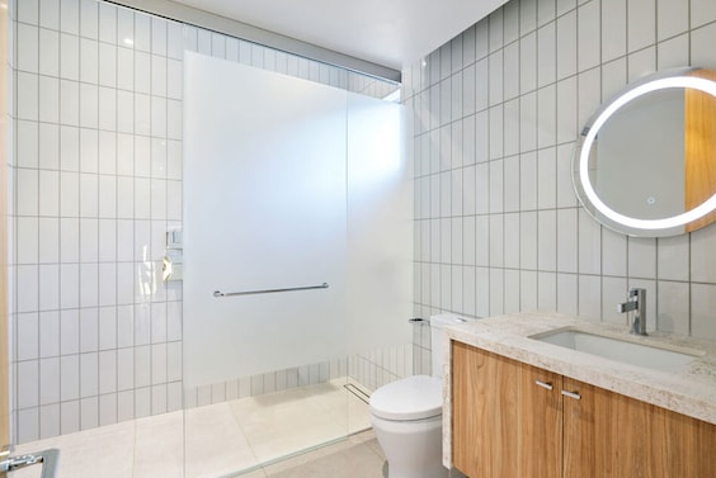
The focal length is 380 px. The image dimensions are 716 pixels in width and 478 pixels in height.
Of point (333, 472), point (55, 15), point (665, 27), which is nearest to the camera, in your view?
point (665, 27)

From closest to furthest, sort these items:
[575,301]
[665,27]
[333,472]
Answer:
[665,27]
[575,301]
[333,472]

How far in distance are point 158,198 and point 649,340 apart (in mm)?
2750

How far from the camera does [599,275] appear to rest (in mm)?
1532

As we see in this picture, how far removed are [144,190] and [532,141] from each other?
236cm

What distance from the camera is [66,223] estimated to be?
2.37m

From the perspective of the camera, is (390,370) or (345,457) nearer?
(345,457)

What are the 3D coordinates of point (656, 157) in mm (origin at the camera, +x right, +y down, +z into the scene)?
(1123, -305, 1380)

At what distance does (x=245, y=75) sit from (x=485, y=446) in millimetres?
1955

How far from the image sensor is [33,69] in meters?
2.29

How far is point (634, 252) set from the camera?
1426 millimetres

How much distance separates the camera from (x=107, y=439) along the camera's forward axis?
2.33m

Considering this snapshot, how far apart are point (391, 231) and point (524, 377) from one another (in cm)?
142

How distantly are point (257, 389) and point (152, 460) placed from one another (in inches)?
28.0

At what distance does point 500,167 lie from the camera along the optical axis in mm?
1948

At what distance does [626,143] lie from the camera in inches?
57.5

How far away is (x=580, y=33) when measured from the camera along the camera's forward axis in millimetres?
1584

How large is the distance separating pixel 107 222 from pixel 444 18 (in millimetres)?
2312

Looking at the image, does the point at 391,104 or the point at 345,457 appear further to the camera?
the point at 391,104

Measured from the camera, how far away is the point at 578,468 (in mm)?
1045

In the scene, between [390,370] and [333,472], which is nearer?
[333,472]

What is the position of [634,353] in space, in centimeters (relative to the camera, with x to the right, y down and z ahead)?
(98, 40, 130)

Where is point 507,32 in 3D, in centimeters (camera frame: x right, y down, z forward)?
(76, -105, 191)
